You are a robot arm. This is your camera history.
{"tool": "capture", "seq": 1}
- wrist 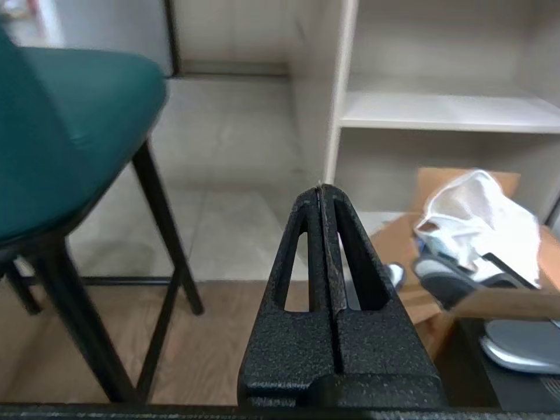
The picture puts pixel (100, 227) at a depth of 1.160m.
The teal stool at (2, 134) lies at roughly 0.266m from the camera.
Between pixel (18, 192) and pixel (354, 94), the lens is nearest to pixel (18, 192).
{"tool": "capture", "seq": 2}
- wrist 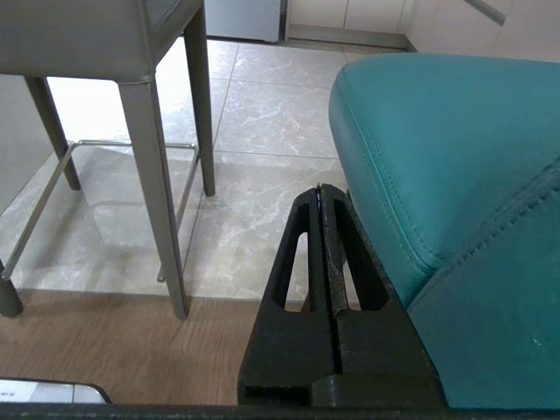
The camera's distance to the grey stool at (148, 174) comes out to 0.562m.
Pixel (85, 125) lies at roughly 1.352m from the camera.
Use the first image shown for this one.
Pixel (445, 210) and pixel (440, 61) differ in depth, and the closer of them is pixel (445, 210).
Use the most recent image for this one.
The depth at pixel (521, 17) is 1.119m.
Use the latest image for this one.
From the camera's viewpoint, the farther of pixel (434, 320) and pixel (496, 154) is pixel (496, 154).
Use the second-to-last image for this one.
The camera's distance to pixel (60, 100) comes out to 0.391m.
